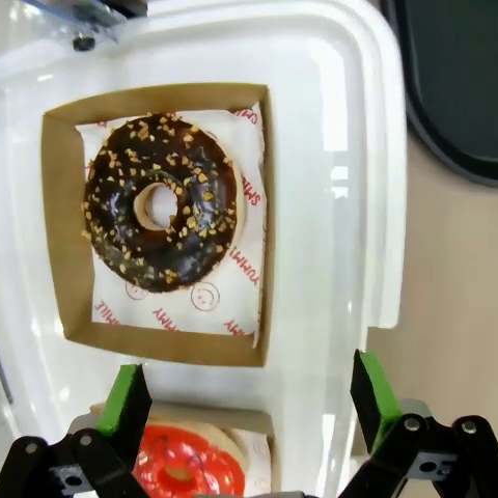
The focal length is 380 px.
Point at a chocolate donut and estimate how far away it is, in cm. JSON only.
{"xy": [156, 149], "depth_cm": 17.8}
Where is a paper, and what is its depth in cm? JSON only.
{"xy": [221, 305], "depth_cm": 22.3}
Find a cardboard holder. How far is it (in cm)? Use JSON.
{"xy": [61, 147], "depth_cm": 20.5}
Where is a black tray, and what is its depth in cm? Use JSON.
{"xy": [476, 56], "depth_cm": 15.6}
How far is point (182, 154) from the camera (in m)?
0.175
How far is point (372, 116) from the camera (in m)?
0.166
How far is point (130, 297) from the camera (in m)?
0.237
